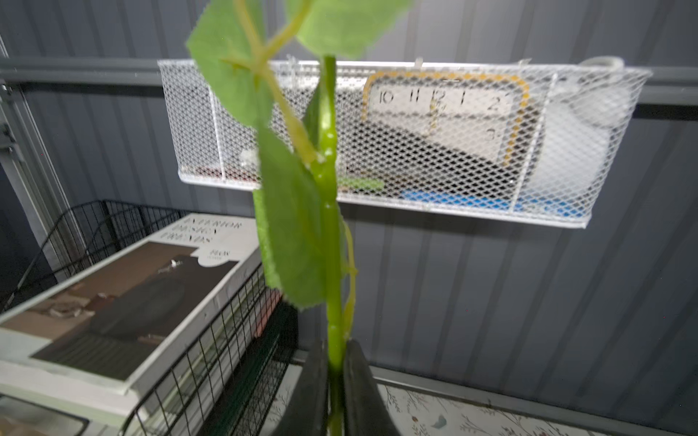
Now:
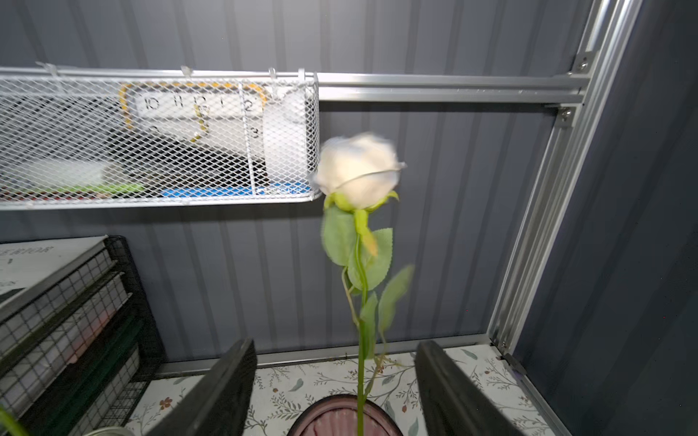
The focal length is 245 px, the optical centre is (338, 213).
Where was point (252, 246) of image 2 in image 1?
[415, 257]
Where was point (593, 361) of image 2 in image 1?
out of view
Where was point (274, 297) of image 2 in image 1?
[422, 315]
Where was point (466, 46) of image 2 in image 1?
out of view
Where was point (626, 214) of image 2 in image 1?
out of view
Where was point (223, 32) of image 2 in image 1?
[455, 20]
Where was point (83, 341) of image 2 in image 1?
[262, 318]
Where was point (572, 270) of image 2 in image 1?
out of view
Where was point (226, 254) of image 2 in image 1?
[384, 260]
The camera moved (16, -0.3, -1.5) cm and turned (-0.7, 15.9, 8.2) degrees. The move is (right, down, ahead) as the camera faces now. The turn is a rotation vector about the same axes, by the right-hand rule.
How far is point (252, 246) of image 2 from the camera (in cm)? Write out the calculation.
In image 1: (415, 257)
Lens distortion: small
Corrected for the turn = (415, 257) rotated by (0.7, -15.9, -8.2) degrees = (350, 246)
Parallax in x = 350 - 252 = 98 px
Pixels from centre = 350 - 338 = 12 px
Depth = (focal length * move right - pixels from centre * move ahead) / parallax = (245 * 16 - 12 * (-1.5)) / 98 = (3920 - (-18)) / 98 = 3938 / 98 = 40.2 cm
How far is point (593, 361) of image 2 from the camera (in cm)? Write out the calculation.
In image 1: out of view, so can't triangulate
Estimated depth ~ 34.8 cm
